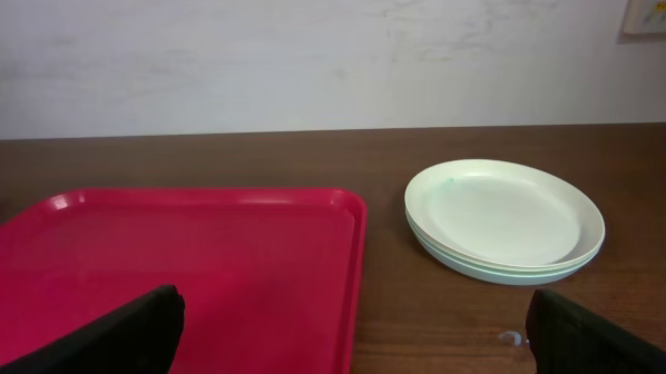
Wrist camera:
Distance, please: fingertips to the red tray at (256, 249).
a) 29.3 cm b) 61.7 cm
a
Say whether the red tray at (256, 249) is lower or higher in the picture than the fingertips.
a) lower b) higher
b
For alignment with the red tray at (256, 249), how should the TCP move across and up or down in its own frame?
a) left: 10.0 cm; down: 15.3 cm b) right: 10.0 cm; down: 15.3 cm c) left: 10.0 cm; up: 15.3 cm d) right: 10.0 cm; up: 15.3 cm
a
